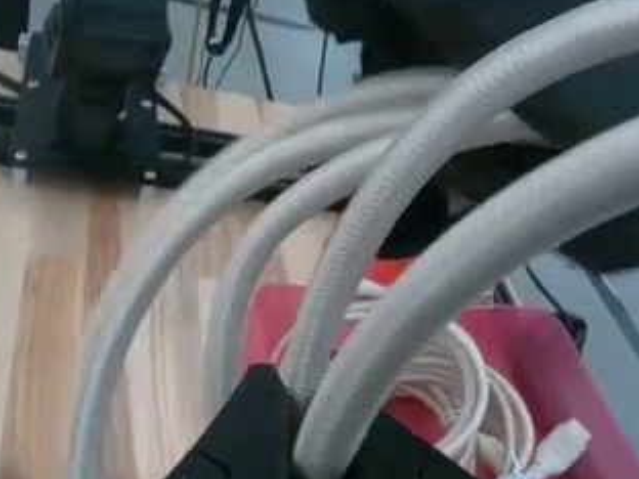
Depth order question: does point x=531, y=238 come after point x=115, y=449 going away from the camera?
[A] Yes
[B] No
B
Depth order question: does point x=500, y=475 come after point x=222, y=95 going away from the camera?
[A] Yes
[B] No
B
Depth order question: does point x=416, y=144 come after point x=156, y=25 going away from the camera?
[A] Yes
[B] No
B
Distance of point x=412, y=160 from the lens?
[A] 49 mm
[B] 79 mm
B
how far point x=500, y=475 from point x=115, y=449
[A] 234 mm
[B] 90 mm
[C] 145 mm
A
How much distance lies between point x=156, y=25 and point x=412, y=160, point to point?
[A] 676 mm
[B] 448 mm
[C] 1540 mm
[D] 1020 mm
B
